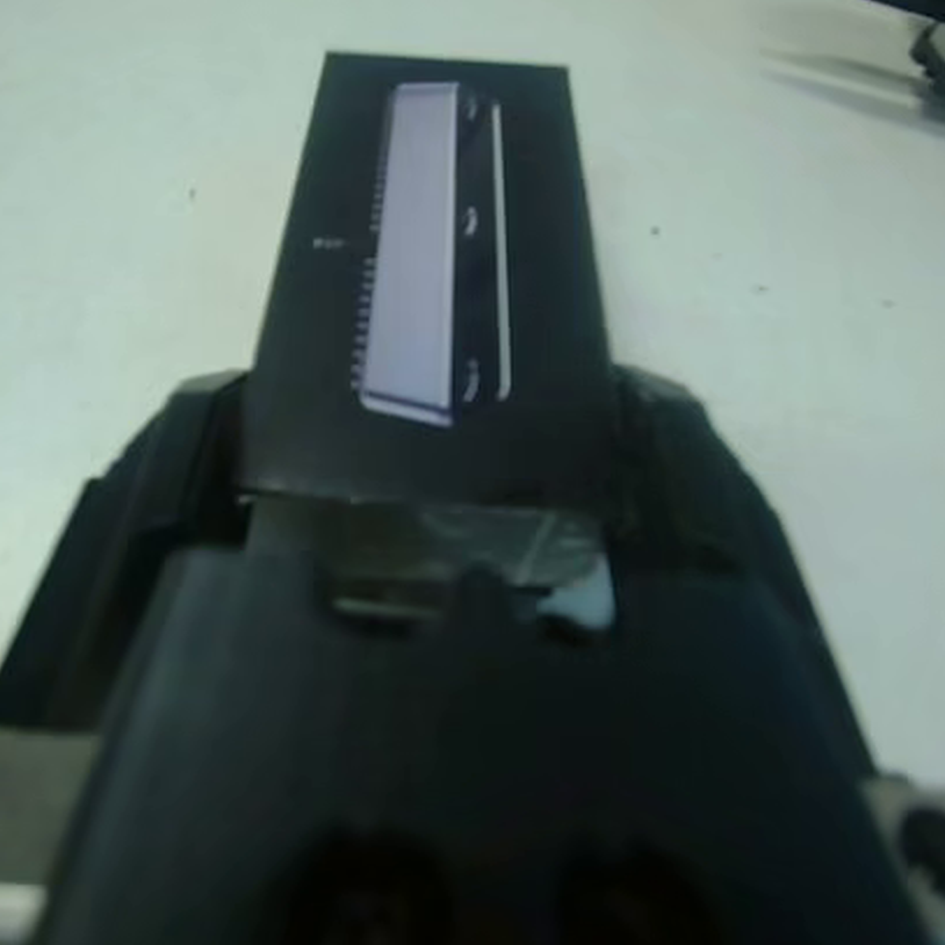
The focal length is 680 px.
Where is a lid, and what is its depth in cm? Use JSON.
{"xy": [428, 277], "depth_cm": 11.7}
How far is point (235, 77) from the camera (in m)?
0.205
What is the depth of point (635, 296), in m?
0.184
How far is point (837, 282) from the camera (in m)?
0.196
